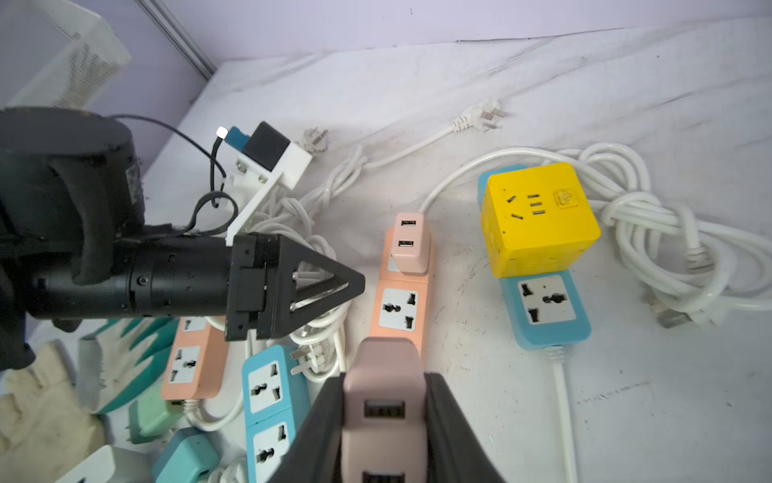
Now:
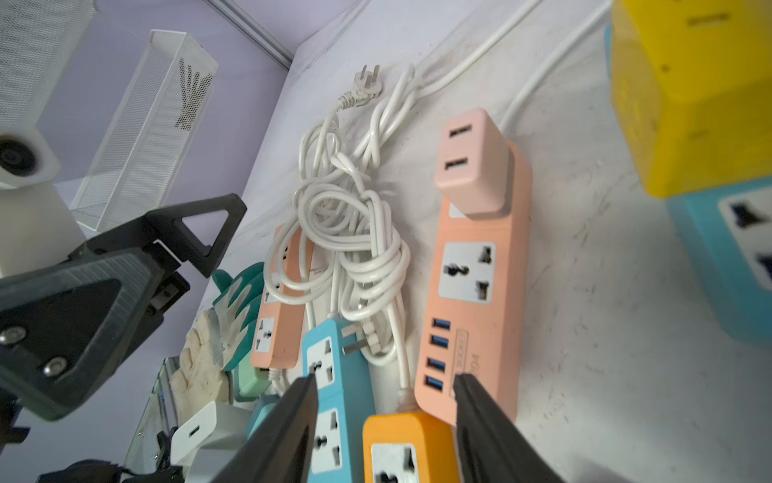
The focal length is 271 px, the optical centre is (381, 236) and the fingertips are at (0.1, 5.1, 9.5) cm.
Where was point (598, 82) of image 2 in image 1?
[473, 200]
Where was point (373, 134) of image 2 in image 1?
[326, 191]
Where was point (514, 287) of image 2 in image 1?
[427, 321]
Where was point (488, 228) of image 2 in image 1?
[414, 281]
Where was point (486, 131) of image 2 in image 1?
[424, 226]
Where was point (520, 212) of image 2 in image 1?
[431, 273]
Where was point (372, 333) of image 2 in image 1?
[320, 355]
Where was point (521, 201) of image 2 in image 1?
[432, 265]
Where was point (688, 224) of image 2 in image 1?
[506, 291]
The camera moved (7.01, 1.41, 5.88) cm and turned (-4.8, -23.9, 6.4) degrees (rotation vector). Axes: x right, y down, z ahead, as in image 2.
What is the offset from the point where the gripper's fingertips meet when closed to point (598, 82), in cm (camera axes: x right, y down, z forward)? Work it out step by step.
Same point in image 1: (473, 200)
Lens distortion: small, but non-square pixels can throw off triangulation
Depth by eye ≈ 17.5 cm
Right of the camera ≈ 14.1 cm
Down from the camera ≈ -9.3 cm
Offset = (right, down, depth) − fingertips = (14.1, -9.3, 17.5) − (0.1, 5.1, 9.5) = (14.0, -14.4, 8.0) cm
Would closing now pinch that exact spot? no
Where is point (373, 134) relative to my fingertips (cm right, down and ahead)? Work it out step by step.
Same point in image 1: (326, 191)
Lens distortion: small
Without the rotation = (326, 191) rotated by (4.8, 23.9, -6.4) degrees = (434, 167)
Parallax in x = 434 − 373 = 61 px
Pixels from centre = 434 − 381 = 53 px
Depth = (focal length × move right − pixels from centre × move ahead) / parallax = (271 × 7.01 − 53 × 5.88) / 61 = (1899.71 − 311.64) / 61 = 1588.07 / 61 = 26.0 cm
Right of the camera ≈ -0.8 cm
Down from the camera ≈ -9.2 cm
Offset = (right, down, depth) − fingertips = (-0.8, -9.2, 26.0) − (0.1, 5.1, 9.5) = (-0.9, -14.3, 16.5) cm
Would closing now pinch that exact spot? no
